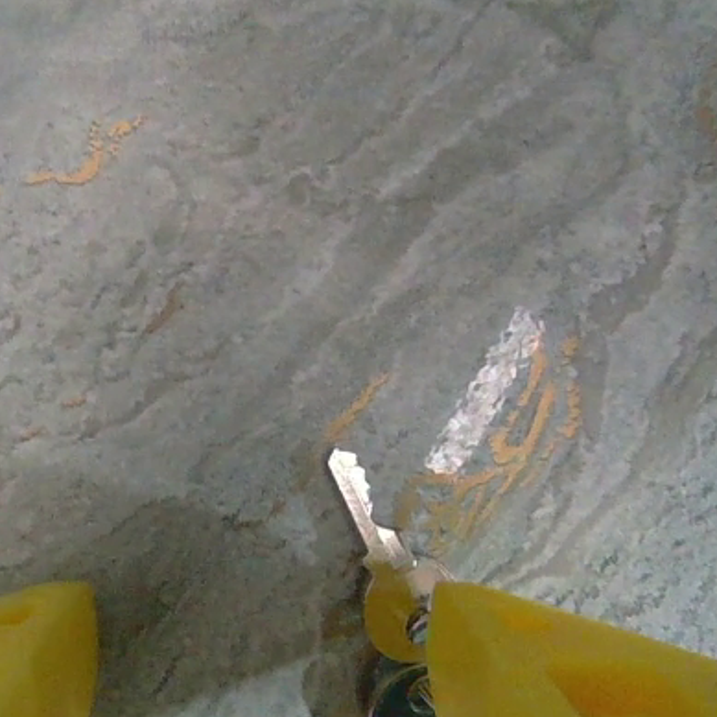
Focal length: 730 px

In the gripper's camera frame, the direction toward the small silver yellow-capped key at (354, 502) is up.
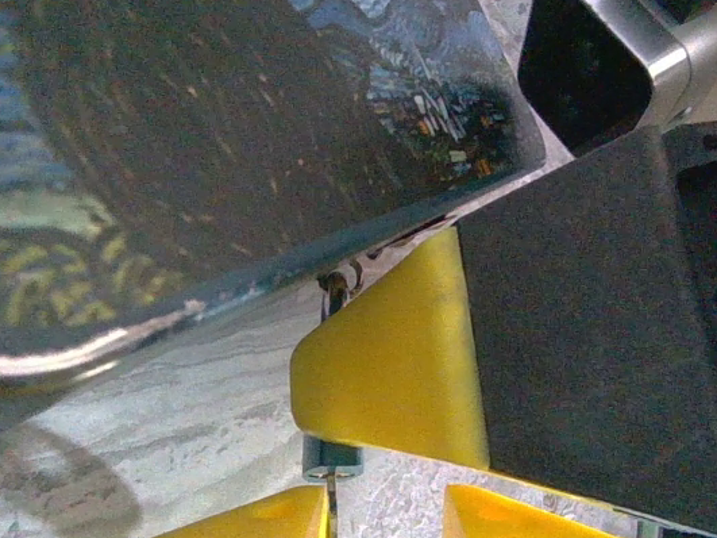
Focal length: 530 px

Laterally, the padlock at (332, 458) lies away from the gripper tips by 0.010 metres left.
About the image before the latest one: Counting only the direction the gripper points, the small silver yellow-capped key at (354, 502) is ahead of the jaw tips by 0.010 metres.
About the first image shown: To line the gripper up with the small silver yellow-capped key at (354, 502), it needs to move 0.012 metres right.
